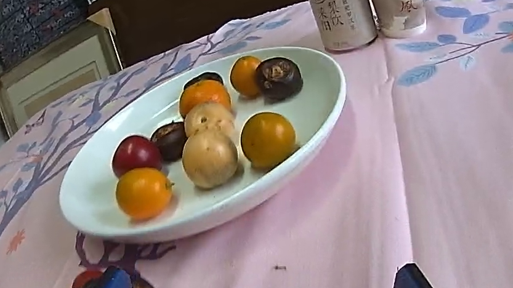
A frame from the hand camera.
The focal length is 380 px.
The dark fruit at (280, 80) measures 0.040m across.
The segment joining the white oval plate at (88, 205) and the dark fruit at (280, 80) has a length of 0.197m.
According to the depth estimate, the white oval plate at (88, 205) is 0.290m from the camera.
